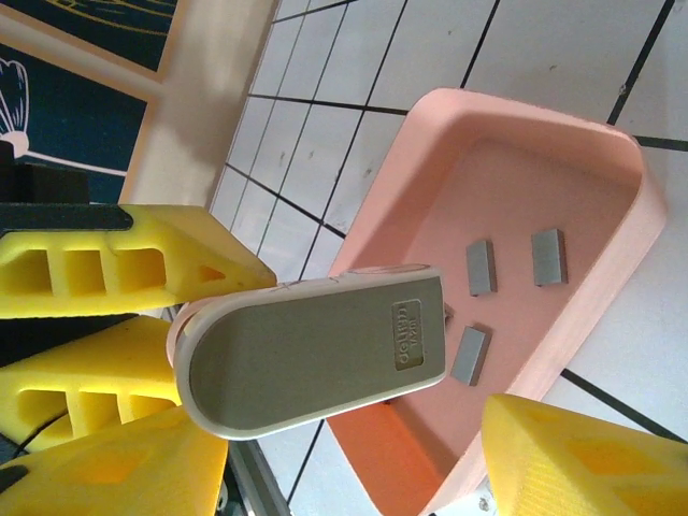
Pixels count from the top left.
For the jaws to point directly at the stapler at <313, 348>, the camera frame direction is up.
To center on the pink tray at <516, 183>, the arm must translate right.
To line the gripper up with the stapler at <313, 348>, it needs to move 0.8 cm to the left.
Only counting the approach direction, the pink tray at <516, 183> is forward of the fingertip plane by 14.3 cm.
